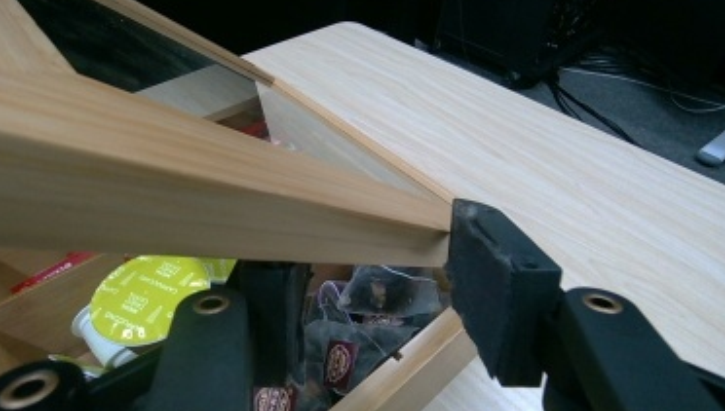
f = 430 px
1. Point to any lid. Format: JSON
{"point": [172, 187]}
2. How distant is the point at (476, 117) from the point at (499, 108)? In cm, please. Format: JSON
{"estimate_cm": 3.5}
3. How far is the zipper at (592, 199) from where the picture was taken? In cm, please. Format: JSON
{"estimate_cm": null}
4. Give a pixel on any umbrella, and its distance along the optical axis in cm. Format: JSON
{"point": null, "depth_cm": null}
